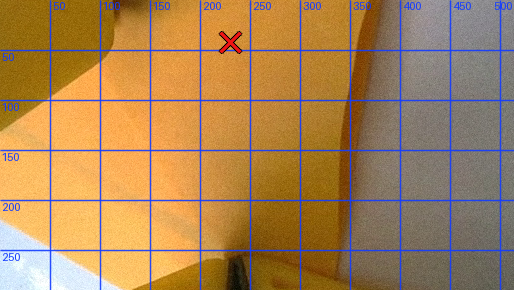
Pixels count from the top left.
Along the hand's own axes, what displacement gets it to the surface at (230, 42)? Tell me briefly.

0 cm to the left, 4 cm up and 1 cm forward in the gripper frame.

